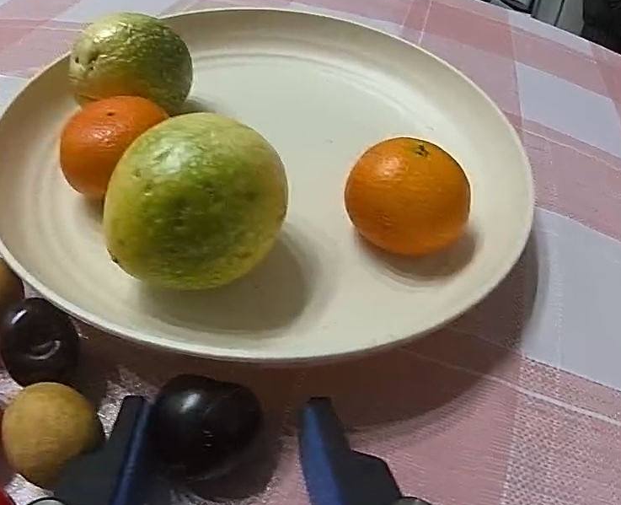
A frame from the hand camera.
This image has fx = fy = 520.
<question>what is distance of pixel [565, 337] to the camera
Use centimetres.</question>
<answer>about 15.7 centimetres</answer>
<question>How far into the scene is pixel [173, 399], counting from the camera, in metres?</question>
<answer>about 0.107 metres</answer>
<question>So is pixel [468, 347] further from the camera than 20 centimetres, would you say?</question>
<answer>no</answer>
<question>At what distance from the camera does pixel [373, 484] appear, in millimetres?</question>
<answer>about 88 millimetres</answer>
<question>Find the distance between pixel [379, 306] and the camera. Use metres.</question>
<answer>about 0.152 metres</answer>
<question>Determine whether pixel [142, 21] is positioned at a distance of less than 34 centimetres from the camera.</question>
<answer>yes</answer>
